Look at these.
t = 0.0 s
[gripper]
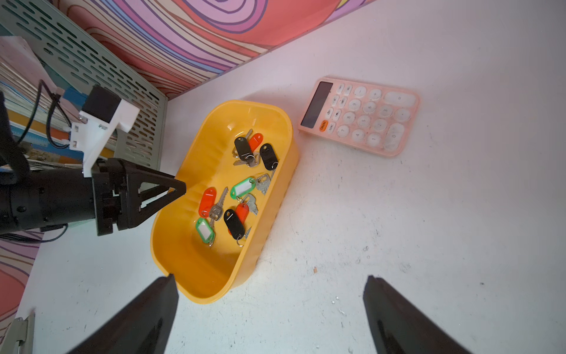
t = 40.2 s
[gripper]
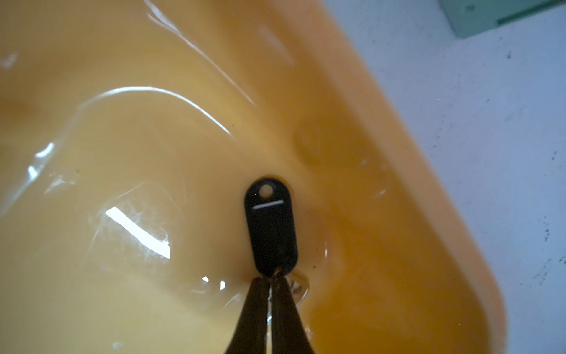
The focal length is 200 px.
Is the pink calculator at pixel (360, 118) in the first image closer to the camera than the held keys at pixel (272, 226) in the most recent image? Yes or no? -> No
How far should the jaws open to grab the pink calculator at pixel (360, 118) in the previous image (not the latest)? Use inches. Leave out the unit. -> 3.4
